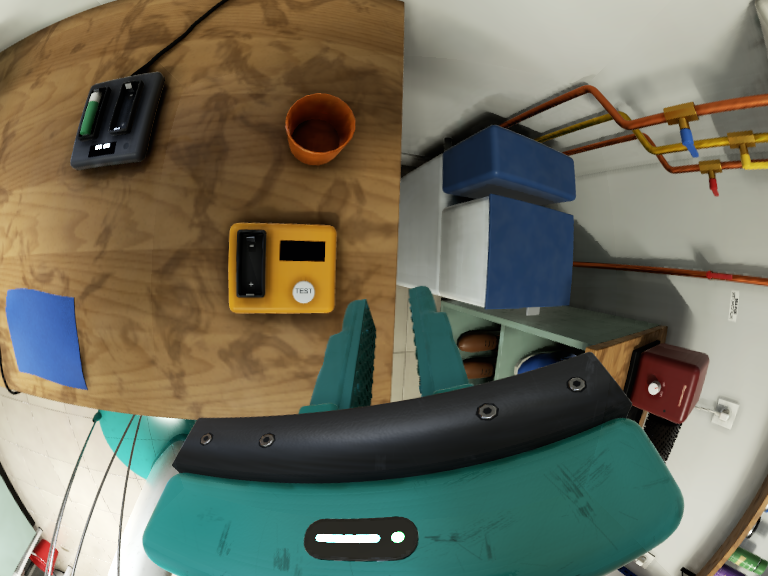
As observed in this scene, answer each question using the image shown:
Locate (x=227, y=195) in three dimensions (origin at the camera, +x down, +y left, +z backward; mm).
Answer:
(-97, 164, -270)

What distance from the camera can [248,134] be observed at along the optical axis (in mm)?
268

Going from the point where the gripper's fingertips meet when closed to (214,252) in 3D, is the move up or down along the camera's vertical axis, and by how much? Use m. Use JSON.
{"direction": "up", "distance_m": 0.048}

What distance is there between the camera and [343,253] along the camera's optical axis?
0.318 metres

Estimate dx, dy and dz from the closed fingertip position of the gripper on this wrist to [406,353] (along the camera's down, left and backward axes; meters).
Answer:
(0.266, -0.091, -1.078)

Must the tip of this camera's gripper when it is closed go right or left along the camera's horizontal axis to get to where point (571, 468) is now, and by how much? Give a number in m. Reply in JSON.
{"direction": "right", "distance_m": 0.027}

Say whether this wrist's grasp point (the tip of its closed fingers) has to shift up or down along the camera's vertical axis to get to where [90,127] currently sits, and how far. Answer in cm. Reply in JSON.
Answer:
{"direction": "up", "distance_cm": 18.2}

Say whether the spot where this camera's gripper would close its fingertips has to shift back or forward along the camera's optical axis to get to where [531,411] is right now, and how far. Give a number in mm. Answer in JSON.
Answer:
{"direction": "back", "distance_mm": 102}

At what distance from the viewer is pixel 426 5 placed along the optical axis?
0.307 m

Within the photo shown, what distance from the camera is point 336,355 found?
4.29 inches

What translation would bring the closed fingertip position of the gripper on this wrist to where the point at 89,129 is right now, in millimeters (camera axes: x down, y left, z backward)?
(-179, 316, -15)

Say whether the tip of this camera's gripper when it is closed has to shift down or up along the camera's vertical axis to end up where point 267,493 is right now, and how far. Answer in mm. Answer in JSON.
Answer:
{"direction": "down", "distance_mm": 29}

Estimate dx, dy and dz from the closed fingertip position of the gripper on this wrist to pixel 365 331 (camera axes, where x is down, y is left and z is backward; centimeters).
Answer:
(0.8, 1.2, 2.5)

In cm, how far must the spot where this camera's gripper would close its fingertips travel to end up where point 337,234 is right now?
18.4

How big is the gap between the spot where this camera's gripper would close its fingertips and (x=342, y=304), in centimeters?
17.8

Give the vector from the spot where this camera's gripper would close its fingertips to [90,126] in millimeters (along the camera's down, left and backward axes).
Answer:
(-183, 316, -15)
